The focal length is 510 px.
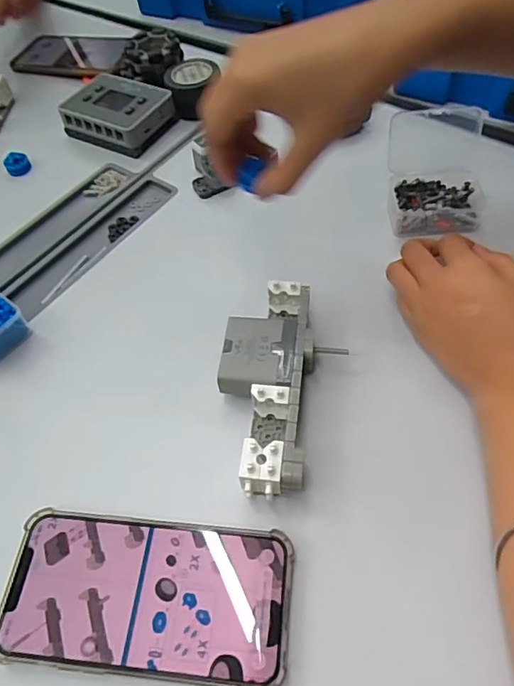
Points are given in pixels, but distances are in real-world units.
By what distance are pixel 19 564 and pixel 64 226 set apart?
304 mm

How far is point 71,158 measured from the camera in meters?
0.530

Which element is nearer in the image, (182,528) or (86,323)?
(182,528)

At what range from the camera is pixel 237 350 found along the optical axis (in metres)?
0.352

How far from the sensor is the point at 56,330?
0.419 meters

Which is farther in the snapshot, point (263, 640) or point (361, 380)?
point (361, 380)

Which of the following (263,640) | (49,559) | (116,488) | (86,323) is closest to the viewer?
(263,640)

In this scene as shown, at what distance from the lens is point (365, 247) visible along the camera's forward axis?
437 mm

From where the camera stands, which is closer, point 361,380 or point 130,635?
point 130,635

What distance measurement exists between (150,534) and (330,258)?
0.257 metres

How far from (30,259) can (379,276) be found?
0.308 meters

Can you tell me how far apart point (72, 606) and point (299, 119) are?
1.010 feet

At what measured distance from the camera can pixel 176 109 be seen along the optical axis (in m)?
0.541

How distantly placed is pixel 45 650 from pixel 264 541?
5.20 inches

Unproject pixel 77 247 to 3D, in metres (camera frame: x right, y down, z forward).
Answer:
(-0.163, -0.086, 0.463)

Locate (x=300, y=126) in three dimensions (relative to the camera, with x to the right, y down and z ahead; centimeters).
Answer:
(2.6, -12.7, 29.8)

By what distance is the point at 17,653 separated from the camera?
277mm

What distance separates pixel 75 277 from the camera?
1.465 feet

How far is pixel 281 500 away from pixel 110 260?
26.2 cm

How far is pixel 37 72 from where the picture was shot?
0.634 metres

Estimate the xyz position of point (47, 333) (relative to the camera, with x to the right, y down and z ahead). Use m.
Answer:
(-0.171, -0.008, 0.415)

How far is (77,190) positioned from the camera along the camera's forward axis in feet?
1.666

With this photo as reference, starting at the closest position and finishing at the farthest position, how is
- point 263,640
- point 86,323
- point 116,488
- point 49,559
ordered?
point 263,640
point 49,559
point 116,488
point 86,323
